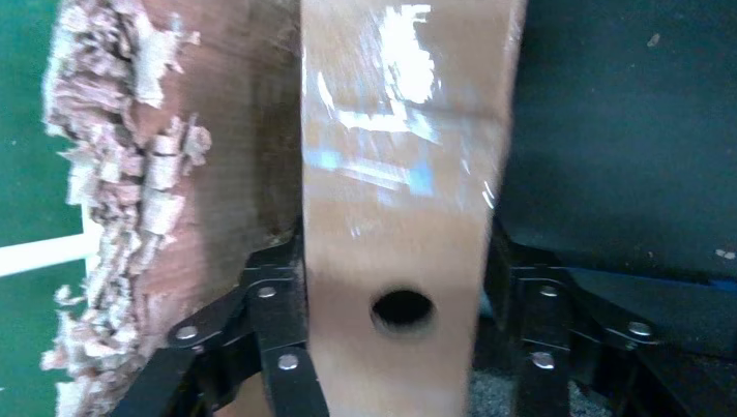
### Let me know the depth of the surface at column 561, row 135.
Approximately 28.5 cm

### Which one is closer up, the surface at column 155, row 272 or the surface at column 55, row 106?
The surface at column 55, row 106

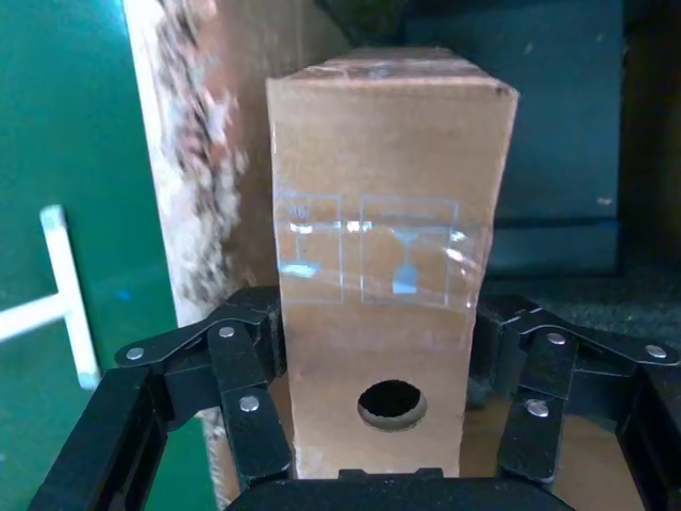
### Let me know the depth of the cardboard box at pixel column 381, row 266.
Approximately 12.3 cm

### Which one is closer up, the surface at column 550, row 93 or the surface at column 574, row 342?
The surface at column 574, row 342

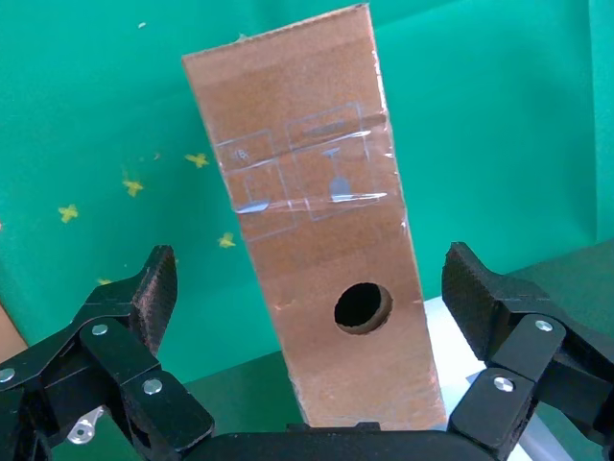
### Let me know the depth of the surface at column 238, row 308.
Approximately 34.4 cm

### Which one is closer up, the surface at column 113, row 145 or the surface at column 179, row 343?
The surface at column 113, row 145

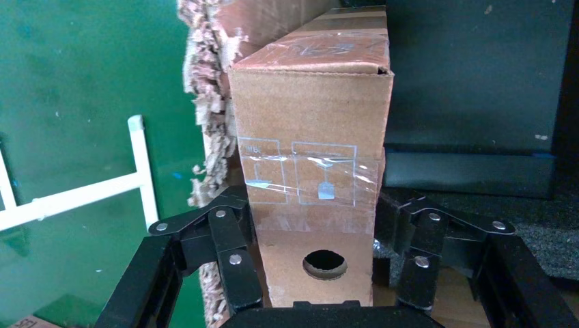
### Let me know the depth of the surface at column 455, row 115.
Approximately 31.5 cm

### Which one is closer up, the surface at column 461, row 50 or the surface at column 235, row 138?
The surface at column 235, row 138

